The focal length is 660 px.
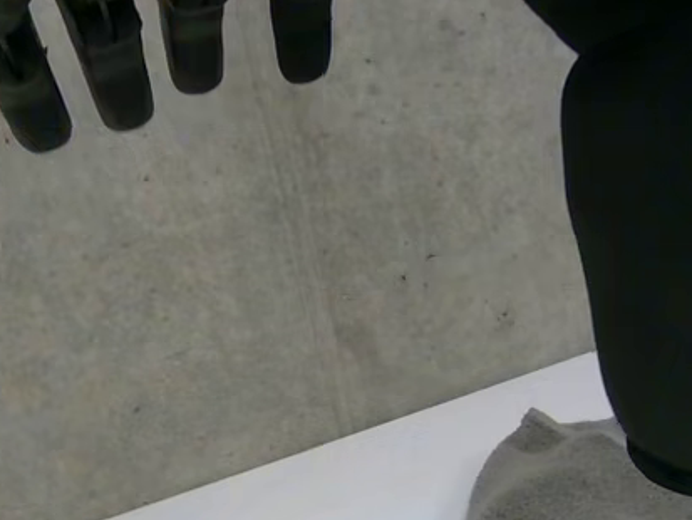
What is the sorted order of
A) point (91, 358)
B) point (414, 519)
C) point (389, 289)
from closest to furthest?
point (414, 519)
point (91, 358)
point (389, 289)

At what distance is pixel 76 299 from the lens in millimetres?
622

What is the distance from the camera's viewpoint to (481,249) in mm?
751

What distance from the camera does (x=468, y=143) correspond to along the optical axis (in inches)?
29.01

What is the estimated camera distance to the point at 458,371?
75.5cm

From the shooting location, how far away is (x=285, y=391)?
69.3 centimetres

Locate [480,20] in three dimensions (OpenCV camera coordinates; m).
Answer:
(0.142, -0.253, 0.730)

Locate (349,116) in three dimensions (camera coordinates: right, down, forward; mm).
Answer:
(3, -146, 693)

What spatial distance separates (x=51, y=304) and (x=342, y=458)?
0.323 metres

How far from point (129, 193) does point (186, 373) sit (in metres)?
0.186

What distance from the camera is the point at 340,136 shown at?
0.692 m

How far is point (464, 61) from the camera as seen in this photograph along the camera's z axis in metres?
0.728

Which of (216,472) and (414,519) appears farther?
(216,472)

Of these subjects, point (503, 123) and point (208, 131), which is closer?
point (208, 131)

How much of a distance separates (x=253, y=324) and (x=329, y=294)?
86mm

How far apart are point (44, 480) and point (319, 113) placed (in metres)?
0.459

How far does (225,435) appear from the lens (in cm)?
67.6

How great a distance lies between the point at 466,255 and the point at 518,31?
25.0 centimetres

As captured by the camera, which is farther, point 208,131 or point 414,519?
point 208,131

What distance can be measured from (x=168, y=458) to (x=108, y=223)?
0.246m

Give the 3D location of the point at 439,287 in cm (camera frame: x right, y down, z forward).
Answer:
(10.4, 3.2, 73.9)

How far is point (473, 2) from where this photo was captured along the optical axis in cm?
72.7

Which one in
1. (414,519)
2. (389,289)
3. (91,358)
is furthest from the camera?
(389,289)
